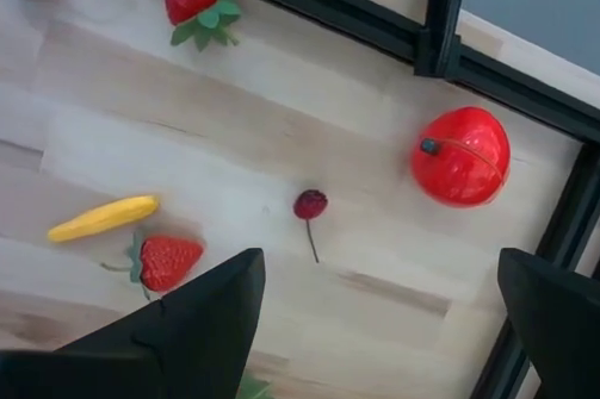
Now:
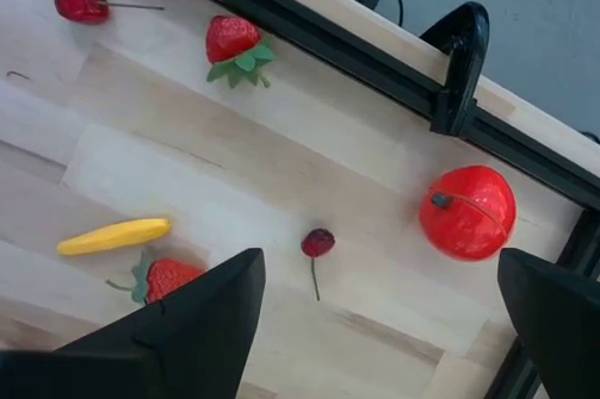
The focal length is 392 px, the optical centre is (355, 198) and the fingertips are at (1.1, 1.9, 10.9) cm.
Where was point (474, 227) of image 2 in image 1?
[468, 172]
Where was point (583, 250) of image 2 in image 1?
[585, 185]
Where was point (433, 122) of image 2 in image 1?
[416, 65]
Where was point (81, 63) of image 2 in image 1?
[40, 42]
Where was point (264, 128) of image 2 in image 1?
[241, 91]
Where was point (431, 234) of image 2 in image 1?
[424, 182]
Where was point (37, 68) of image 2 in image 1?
out of view
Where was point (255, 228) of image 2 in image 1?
[246, 196]
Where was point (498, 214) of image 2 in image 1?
[491, 156]
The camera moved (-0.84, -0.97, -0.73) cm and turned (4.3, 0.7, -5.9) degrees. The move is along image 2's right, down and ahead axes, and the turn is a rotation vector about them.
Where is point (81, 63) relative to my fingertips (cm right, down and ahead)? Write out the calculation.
Same point in image 1: (40, 42)
Lens distortion: small
Without the rotation = (40, 42) rotated by (-4.3, -0.7, 5.9) degrees = (57, 43)
Disparity in x = 57 - 81 = -24 px
Pixels from centre = 57 - 355 = -298 px
Depth = (focal length * move right - pixels from centre * move ahead) / disparity = (392 * (-0.84) - (-298) * (-0.73)) / (-24) = (-329.28 - 217.54) / (-24) = -546.82 / (-24) = 22.8 cm
Right of the camera: about -16.1 cm
Down from the camera: about -8.0 cm
Offset = (right, down, depth) - fingertips = (-16.1, -8.0, 22.8) - (1.1, 1.9, 10.9) = (-17.2, -9.9, 11.9) cm
Would closing now pinch that exact spot? no
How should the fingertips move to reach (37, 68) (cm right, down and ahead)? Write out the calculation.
Same point in image 1: out of view, so can't triangulate
Depth: about 22.2 cm
Right of the camera: about -18.3 cm
Down from the camera: about -7.5 cm
Offset = (right, down, depth) - fingertips = (-18.3, -7.5, 22.2) - (1.1, 1.9, 10.9) = (-19.4, -9.4, 11.3) cm
Would closing now pinch that exact spot? no
